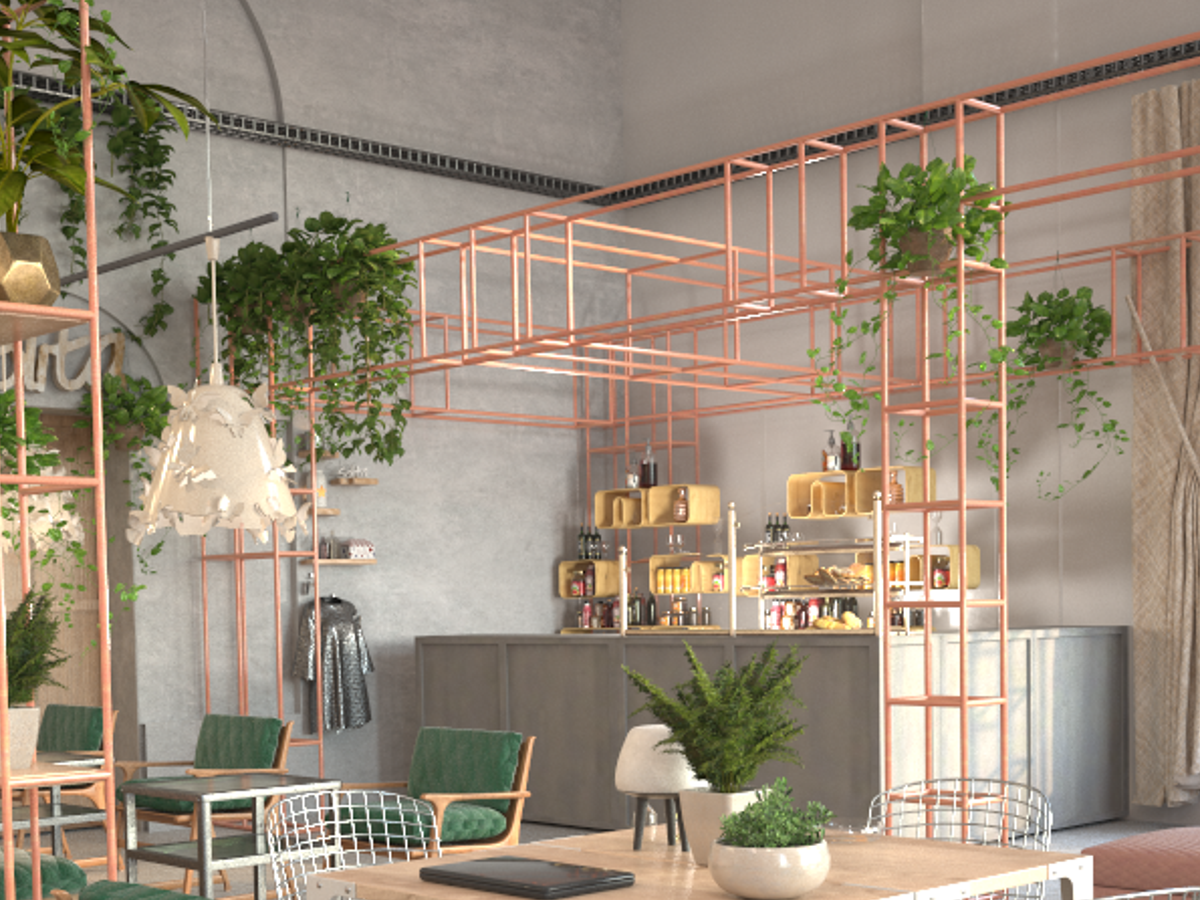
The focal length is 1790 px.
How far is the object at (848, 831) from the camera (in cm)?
450.7
